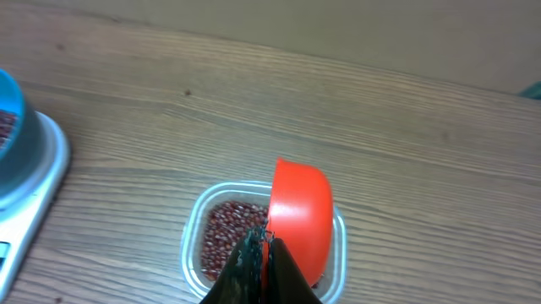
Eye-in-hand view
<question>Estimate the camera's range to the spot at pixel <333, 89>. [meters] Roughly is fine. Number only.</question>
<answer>0.45</answer>
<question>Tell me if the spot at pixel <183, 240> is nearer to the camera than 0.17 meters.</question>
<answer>No.</answer>
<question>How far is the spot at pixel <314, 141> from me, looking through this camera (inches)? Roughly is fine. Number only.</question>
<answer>16</answer>
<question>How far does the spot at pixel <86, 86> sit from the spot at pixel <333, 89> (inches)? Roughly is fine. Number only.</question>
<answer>15</answer>
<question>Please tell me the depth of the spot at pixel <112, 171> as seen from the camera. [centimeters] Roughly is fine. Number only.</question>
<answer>36</answer>
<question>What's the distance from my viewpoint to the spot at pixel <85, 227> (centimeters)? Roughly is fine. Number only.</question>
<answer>32</answer>
